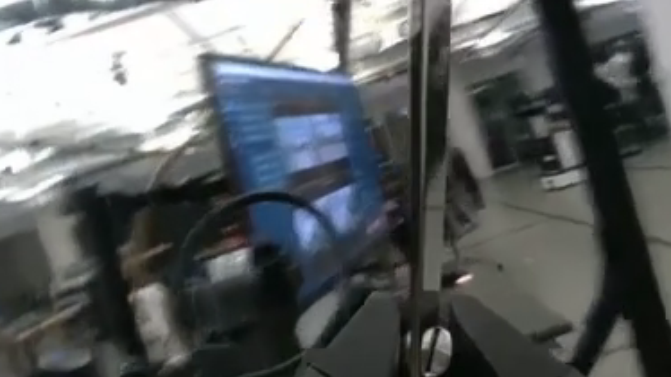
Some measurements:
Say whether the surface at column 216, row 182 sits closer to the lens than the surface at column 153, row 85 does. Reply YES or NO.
YES
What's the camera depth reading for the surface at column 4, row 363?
431 centimetres
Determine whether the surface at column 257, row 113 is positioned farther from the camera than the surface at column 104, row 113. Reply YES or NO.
NO
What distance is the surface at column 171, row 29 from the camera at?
414 centimetres
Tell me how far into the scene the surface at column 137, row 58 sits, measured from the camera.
418 centimetres
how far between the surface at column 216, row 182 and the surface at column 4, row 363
406 centimetres
